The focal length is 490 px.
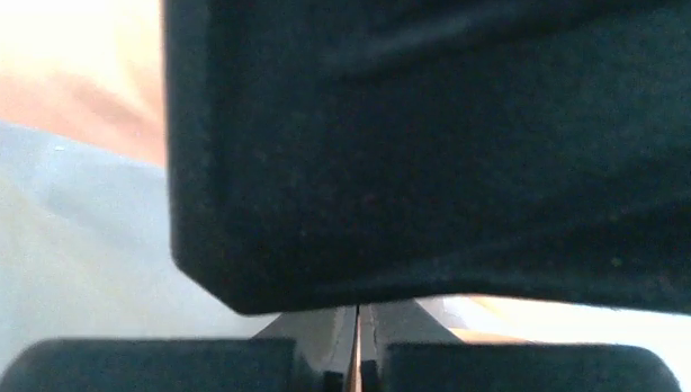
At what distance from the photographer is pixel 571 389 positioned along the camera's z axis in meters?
0.03

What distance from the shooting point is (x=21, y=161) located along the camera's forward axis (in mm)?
142

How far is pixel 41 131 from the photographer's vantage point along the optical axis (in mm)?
142

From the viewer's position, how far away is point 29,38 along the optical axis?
13.8 centimetres

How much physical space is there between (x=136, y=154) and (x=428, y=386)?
0.14m

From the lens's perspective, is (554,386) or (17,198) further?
(17,198)

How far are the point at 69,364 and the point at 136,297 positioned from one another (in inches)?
4.89

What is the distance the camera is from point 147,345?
1.33 inches

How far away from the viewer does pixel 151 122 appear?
146 millimetres

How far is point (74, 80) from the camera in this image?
0.463 feet

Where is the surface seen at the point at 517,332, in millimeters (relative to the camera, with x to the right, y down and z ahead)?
(62, 49, 172)

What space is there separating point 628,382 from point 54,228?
15.4 cm

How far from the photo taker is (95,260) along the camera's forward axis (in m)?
0.14

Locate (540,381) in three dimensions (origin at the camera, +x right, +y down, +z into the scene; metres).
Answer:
(0.013, 0.012, 0.031)

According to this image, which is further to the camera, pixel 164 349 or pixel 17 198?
pixel 17 198

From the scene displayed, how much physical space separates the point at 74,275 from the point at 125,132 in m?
0.04

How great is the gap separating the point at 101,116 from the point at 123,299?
0.05 meters

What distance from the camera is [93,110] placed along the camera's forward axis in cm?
14.4

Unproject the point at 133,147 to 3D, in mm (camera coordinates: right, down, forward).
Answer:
(-63, -15, 146)

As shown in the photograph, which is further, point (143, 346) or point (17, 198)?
point (17, 198)
